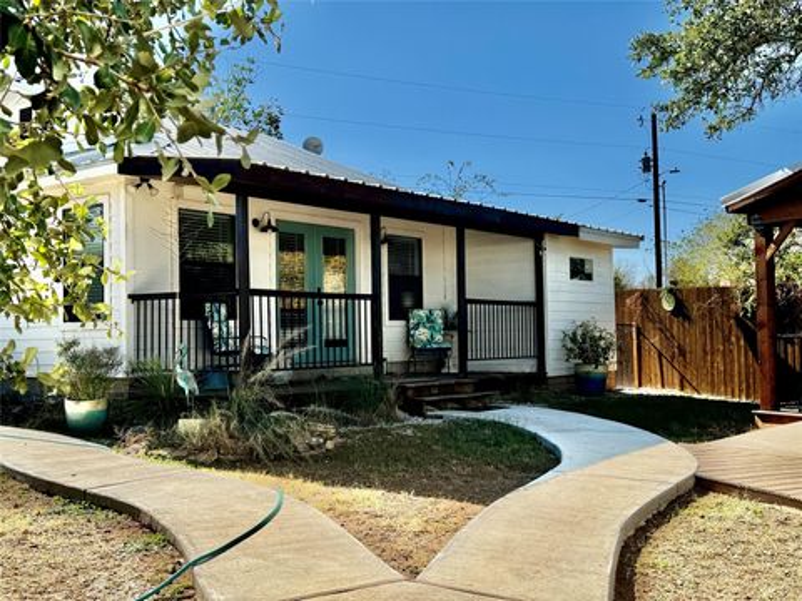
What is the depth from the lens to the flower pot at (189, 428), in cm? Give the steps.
Edges: (176, 426), (206, 426)
Actual span parallel to the image plane ≈ 25.6 cm
Span in the image = 206 - 176 = 30 px
Focal length ≈ 710 px
Depth = focal length * actual span / span in the image = 710 * 25.6 / 30 = 605.9 cm
